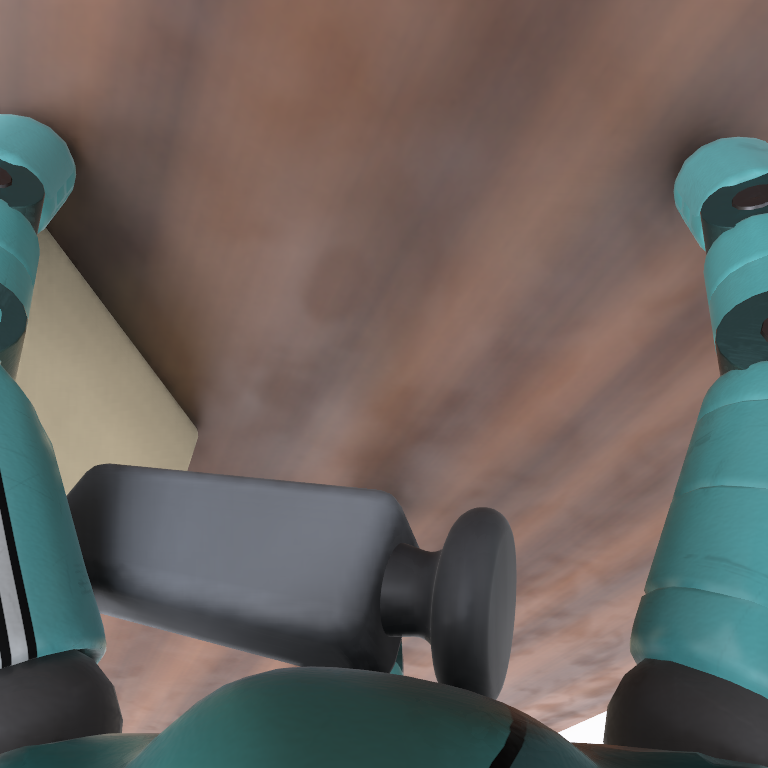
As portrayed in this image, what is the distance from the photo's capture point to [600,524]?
0.694 ft

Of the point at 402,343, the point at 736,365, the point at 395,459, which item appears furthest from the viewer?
the point at 395,459

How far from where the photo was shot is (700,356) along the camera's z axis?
0.154 meters

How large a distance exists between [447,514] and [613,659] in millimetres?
183

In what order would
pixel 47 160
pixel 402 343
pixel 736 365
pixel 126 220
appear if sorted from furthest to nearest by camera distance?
pixel 402 343, pixel 126 220, pixel 47 160, pixel 736 365

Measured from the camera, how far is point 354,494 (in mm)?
61

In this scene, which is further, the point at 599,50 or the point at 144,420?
the point at 144,420

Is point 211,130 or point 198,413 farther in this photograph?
point 198,413

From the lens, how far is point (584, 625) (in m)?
0.273

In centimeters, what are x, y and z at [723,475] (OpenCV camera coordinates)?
(3.9, 1.1, 6.0)

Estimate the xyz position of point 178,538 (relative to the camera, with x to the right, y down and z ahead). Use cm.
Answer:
(-2.5, 1.9, 6.3)

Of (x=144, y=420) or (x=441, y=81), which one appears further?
(x=144, y=420)

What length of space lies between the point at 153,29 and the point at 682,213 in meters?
0.113

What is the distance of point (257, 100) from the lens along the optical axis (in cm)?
10.8

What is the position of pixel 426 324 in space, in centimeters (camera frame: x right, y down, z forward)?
(1.2, -1.7, 14.5)

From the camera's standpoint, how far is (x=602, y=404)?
167 mm

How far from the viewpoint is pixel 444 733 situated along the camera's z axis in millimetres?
28

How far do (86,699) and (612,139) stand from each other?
0.132 metres

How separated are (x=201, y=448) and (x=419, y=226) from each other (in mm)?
106

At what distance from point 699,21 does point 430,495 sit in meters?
0.154

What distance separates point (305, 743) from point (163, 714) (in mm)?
411

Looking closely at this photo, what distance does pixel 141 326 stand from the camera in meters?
0.144

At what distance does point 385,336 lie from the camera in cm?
14.8
